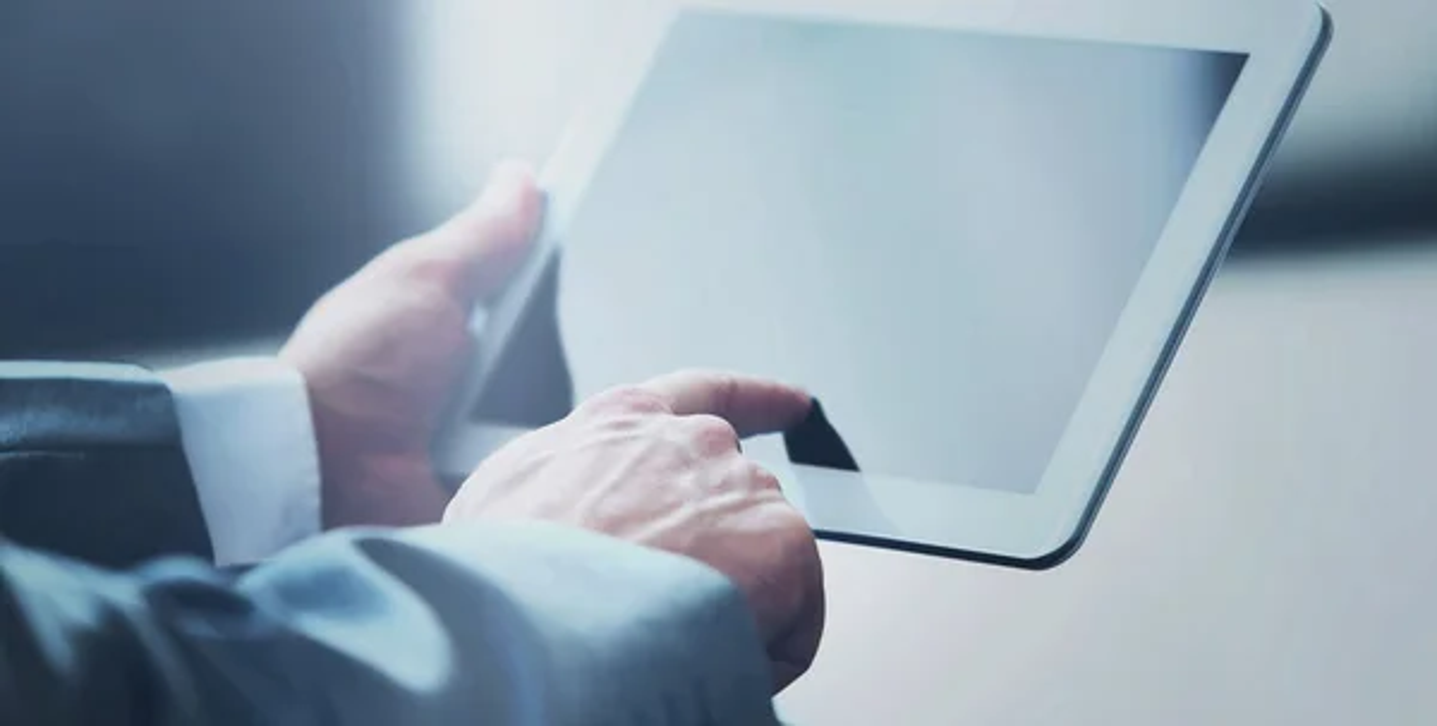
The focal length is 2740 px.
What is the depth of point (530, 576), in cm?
69.9
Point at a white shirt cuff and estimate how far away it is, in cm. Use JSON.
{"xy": [250, 454], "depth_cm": 88.7}
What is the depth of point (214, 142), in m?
1.010
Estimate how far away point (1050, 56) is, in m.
0.870
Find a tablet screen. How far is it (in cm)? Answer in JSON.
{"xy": [884, 224], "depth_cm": 86.0}
